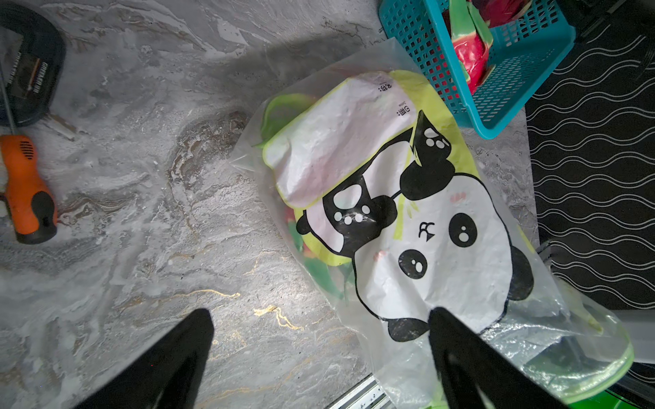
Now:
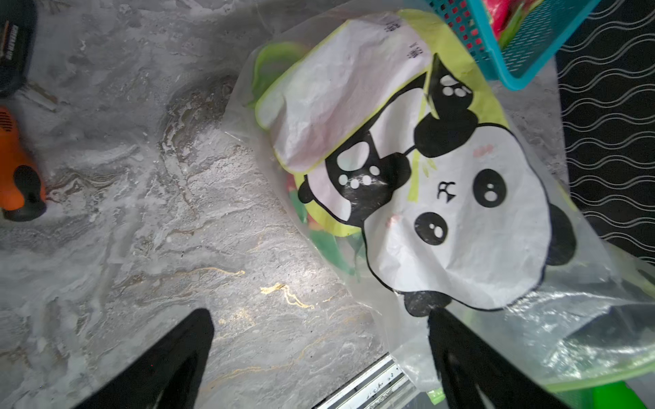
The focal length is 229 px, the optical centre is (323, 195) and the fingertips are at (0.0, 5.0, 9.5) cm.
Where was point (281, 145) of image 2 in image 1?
[284, 182]
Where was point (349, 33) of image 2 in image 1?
[348, 90]
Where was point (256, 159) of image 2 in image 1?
[257, 189]
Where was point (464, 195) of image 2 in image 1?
[441, 235]
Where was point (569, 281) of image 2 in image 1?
[527, 314]
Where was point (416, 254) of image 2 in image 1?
[400, 285]
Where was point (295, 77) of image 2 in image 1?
[300, 126]
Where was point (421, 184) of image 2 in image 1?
[405, 224]
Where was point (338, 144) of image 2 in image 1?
[335, 184]
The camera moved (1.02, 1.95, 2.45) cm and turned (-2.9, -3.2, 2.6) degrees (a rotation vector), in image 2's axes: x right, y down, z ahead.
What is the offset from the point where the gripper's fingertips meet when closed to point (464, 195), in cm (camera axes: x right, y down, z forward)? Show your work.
In image 1: (441, 235)
Lens distortion: small, but non-square pixels can throw off triangulation
Depth ~ 18.8 cm
Right of the camera = (x - centre x) * depth / focal length = (464 - 323) * 18.8 / 229 = 11.6 cm
Down from the camera = (y - centre y) * depth / focal length = (195 - 195) * 18.8 / 229 = 0.0 cm
From the fingertips = (right, down, depth) - fingertips = (11.6, 0.0, 18.8) - (0.0, 5.0, 9.5) = (11.6, -5.0, 9.3) cm
Between the fingers? no
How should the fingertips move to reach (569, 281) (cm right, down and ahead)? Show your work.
In image 1: (527, 314)
Lens distortion: small
With the camera's turn undone = (527, 314) rotated by (2.9, 3.2, -2.6) degrees = (551, 296)
Shift in x = 551 - 569 = -18 px
Pixels from centre = 551 - 323 = 228 px
Depth = (focal length * move right - pixels from centre * move ahead) / shift = (229 * 1.02 - 228 * 2.45) / (-18) = (233.58 - 558.6) / (-18) = -325.02 / (-18) = 18.1 cm
Right of the camera ~ 19.5 cm
Down from the camera ~ 6.4 cm
From the fingertips = (right, down, depth) - fingertips = (19.5, 6.4, 18.1) - (0.0, 5.0, 9.5) = (19.5, 1.4, 8.6) cm
Between the fingers? no
